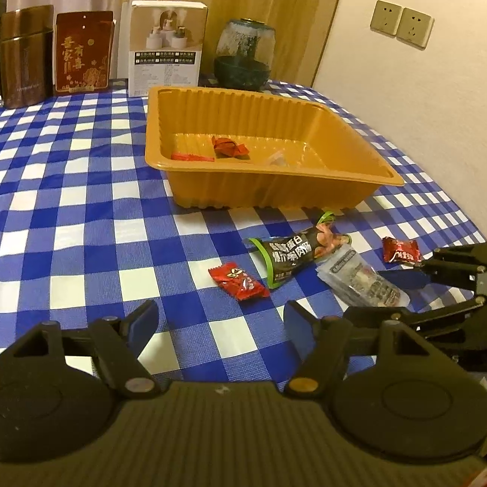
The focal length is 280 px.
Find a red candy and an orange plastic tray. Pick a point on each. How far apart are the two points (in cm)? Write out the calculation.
Red candy: pixel (228, 276), depth ≈ 20.5 cm
Orange plastic tray: pixel (311, 147), depth ≈ 40.7 cm
Gap in the image plane ≈ 21.6 cm
Depth gap = 40.7 - 20.5 = 20.2 cm
Total distance = √(gap in the image plane² + depth gap²) = √(21.6² + 20.2²) = 29.6 cm
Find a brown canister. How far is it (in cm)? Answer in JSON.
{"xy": [28, 81], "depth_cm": 35.3}
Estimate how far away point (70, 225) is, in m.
0.22
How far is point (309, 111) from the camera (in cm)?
39.0
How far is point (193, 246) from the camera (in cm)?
23.7
